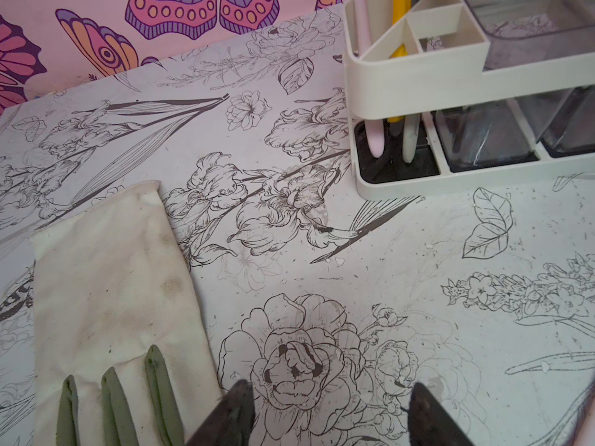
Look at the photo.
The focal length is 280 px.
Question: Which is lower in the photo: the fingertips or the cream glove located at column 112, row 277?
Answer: In the photo, the fingertips appear lower than the cream glove located at column 112, row 277.

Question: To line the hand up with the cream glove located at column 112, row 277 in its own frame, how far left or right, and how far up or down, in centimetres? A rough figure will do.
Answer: The alignment correction needed for the cream glove located at column 112, row 277 in gripper coordinates is 18 centimetres left and 4 centimetres down.

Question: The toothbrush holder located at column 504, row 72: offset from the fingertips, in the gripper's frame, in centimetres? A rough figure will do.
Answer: Move the gripper 10 centimetres right, 10 centimetres up and 11 centimetres forward.

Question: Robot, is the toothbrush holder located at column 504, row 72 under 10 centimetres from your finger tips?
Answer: Nope.

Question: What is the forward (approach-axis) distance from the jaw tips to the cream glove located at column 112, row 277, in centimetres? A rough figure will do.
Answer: Approx. 13 centimetres.

